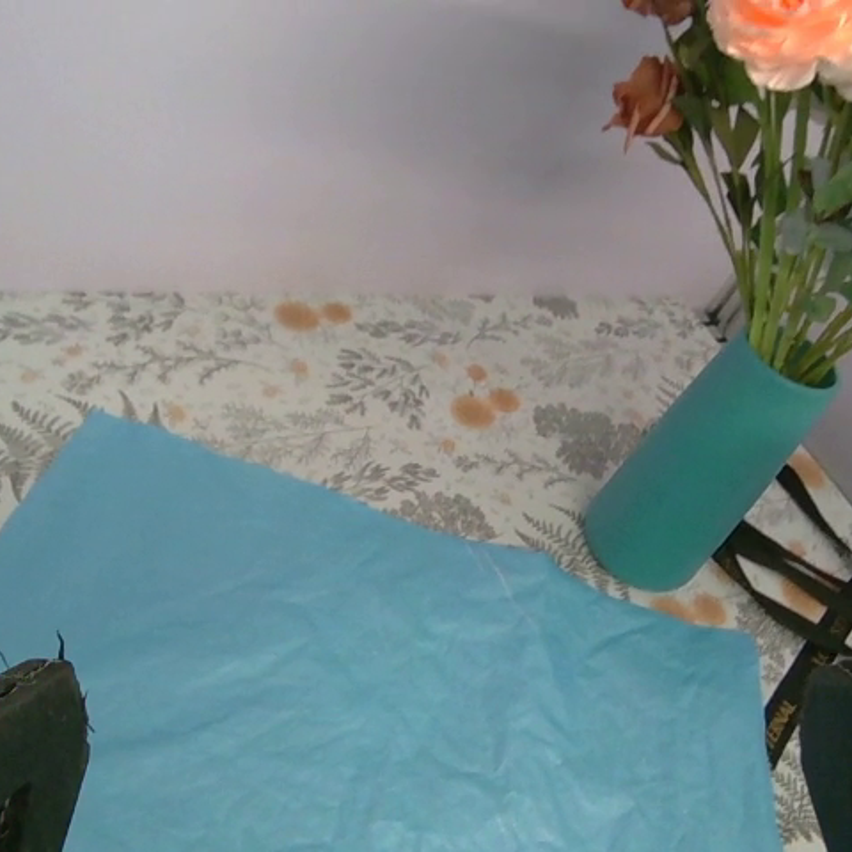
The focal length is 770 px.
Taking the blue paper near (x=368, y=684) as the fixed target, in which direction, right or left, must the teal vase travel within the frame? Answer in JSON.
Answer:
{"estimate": "left"}
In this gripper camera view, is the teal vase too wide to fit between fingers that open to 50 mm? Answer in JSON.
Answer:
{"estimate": true}
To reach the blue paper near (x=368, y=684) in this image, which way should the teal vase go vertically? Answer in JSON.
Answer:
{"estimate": "down"}
